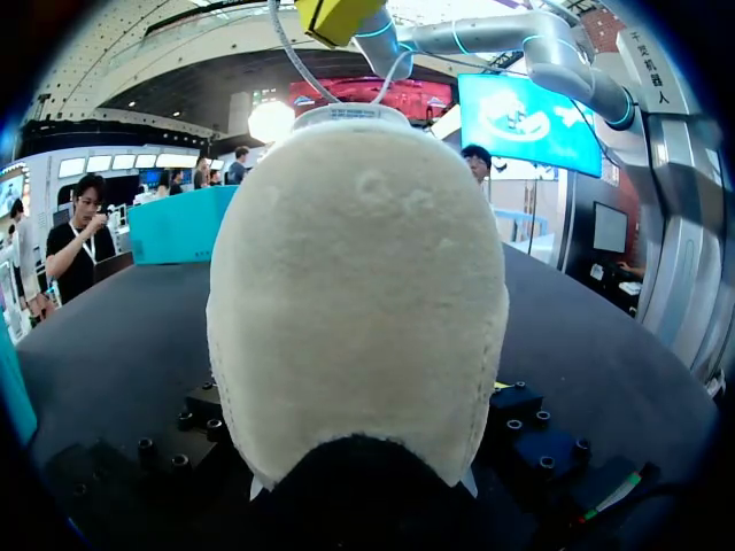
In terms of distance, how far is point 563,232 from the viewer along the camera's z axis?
4.240ft

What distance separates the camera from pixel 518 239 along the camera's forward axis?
2.509 metres

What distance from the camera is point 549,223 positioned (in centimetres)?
193.2

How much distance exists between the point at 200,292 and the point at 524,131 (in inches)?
71.61

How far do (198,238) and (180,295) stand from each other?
16.6 centimetres

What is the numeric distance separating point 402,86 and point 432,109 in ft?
2.991

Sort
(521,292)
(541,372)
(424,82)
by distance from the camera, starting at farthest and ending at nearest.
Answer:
1. (424,82)
2. (521,292)
3. (541,372)

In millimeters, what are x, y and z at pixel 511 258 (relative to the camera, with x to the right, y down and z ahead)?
(299, -46, 434)

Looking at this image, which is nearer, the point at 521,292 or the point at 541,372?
the point at 541,372

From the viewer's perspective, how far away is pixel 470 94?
120.2 cm

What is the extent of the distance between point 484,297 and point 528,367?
0.150m

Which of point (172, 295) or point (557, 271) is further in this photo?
point (557, 271)

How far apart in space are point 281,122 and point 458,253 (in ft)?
18.265

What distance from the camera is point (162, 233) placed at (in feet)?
1.184

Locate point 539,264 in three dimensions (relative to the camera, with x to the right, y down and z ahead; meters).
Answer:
(0.353, -0.034, 0.403)

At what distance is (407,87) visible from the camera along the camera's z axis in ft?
14.205

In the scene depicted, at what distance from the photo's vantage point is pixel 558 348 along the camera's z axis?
0.524 ft

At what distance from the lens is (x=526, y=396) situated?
2.51 inches

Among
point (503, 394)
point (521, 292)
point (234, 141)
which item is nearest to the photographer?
point (503, 394)

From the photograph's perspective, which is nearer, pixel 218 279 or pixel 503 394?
pixel 218 279

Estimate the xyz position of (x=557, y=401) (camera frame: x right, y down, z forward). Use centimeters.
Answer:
(12.7, 8.0, 10.8)

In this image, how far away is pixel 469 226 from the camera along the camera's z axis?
0.155ft

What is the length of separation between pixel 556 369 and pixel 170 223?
0.603 meters
